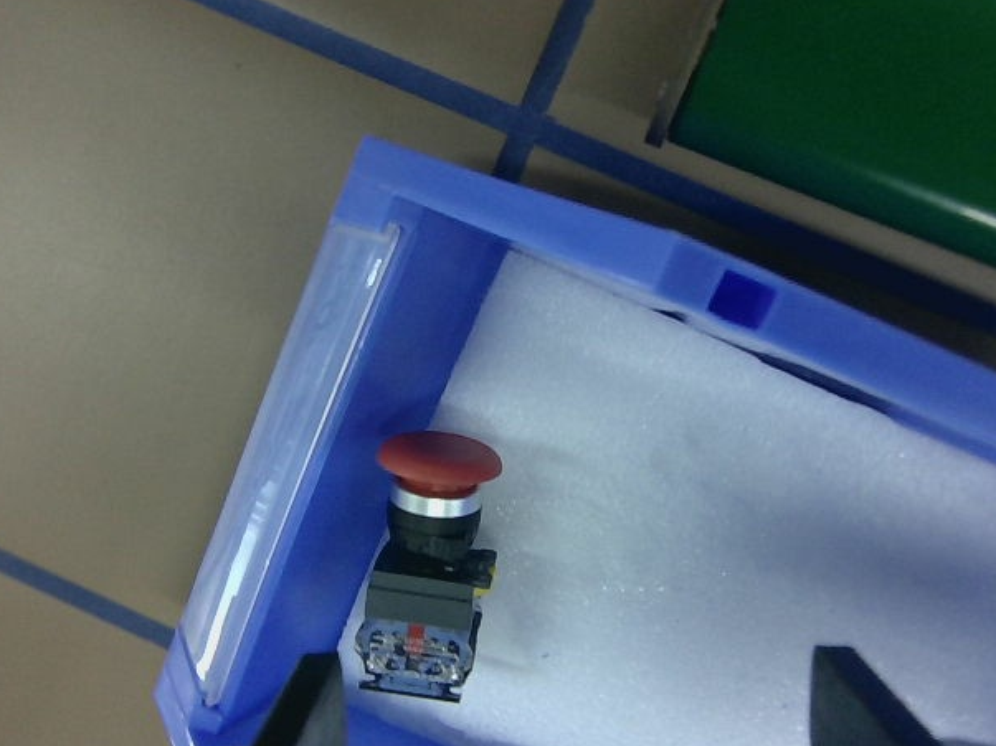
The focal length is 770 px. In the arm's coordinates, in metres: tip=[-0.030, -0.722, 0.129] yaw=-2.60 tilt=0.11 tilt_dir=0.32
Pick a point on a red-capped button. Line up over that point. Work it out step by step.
Red-capped button: at (431, 464)
Going straight down, the gripper lands at: (582, 532)
Gap right in the picture: about -0.043 m
Gap up in the picture: about 0.031 m
Picture right, in the arm's axes = (cos(yaw), sin(yaw)) = (cos(-2.60), sin(-2.60)) = (-0.857, -0.516)
Picture up, in the arm's axes = (-sin(yaw), cos(yaw)) = (0.516, -0.857)
Move = gap right * picture right + gap up * picture up = -0.043 * (-0.857, -0.516) + 0.031 * (0.516, -0.857) = (0.053, -0.004) m
Target = tip + move = (-0.030, -0.722) + (0.053, -0.004) = (0.023, -0.726) m
Distance to move = sqrt(0.053^2 + (-0.004)^2) = 0.053 m
Lined up before the move (within 0.02 m)? 0.053 >= 0.02, so no
